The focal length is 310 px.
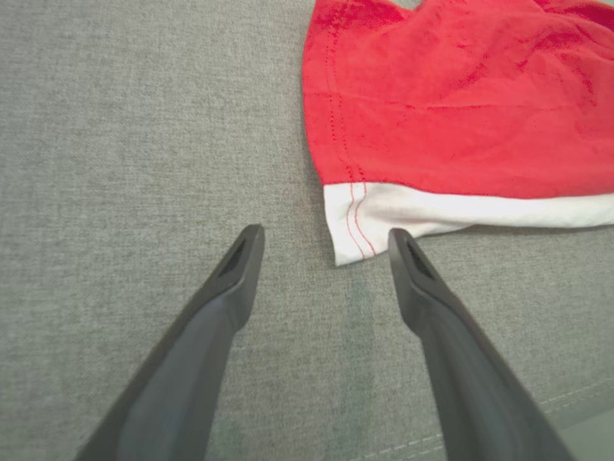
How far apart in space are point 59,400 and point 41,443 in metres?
0.012

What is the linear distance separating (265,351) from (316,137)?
3.32 inches

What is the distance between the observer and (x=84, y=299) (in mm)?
97

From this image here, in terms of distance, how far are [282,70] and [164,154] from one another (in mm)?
69

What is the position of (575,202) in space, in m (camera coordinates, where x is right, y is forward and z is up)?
(0.139, 0.153, 0.015)

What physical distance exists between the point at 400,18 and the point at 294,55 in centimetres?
7.2

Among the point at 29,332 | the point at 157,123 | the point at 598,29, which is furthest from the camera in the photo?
the point at 598,29

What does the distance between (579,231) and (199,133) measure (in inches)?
7.68

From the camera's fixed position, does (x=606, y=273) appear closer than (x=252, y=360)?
No

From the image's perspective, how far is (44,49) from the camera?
0.121m

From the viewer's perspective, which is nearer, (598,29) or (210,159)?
(210,159)

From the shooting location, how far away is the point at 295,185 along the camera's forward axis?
12.6cm

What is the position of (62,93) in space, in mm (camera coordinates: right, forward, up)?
(-93, 115, 52)

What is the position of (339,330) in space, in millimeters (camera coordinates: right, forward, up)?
(12, 114, -36)

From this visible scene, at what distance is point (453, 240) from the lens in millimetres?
136

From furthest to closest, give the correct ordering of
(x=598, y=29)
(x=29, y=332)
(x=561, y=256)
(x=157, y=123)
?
1. (x=598, y=29)
2. (x=561, y=256)
3. (x=157, y=123)
4. (x=29, y=332)

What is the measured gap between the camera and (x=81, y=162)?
0.108 meters

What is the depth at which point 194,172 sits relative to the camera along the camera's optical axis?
0.384ft

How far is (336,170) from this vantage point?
11.8 cm

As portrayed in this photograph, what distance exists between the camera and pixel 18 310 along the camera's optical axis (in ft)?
0.302

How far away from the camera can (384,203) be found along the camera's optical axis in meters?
0.120

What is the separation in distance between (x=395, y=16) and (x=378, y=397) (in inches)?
7.53
